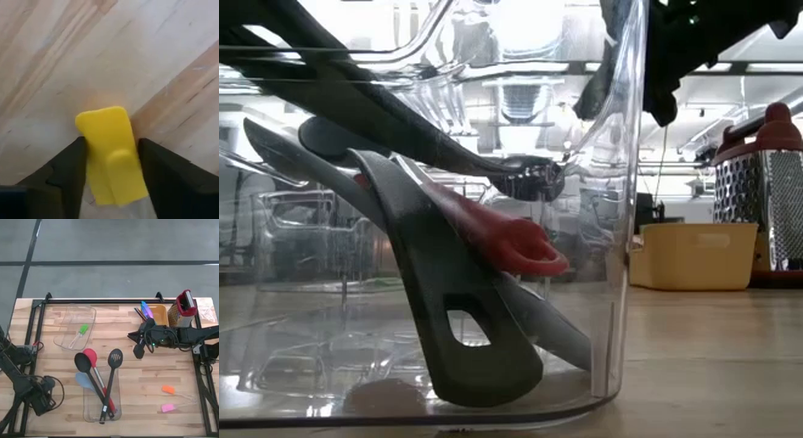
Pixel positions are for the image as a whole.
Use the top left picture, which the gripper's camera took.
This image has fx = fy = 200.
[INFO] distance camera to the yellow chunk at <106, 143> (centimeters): 10
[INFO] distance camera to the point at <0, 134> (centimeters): 11
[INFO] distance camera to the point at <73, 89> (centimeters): 10
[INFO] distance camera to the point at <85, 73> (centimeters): 9
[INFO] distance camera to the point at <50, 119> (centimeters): 10
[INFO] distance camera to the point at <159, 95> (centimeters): 10
